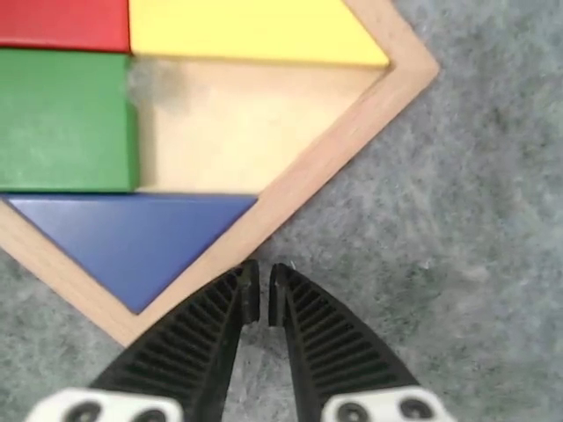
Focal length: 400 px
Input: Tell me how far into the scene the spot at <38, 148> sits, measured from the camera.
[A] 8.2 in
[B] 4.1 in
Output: [B] 4.1 in
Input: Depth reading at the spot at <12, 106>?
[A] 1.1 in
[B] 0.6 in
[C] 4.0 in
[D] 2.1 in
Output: [C] 4.0 in
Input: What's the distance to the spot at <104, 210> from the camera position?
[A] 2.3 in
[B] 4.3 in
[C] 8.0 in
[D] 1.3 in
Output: [B] 4.3 in
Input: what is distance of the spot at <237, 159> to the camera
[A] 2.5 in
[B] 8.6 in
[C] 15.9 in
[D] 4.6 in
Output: [D] 4.6 in
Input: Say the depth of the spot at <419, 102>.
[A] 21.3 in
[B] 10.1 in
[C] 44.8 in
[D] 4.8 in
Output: [D] 4.8 in
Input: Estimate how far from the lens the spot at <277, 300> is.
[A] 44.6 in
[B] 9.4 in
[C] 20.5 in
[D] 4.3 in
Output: [D] 4.3 in
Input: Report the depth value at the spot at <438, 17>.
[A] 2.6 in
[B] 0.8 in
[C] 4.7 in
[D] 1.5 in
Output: [C] 4.7 in
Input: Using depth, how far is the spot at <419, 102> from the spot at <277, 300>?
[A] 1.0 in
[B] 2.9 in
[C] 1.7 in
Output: [B] 2.9 in
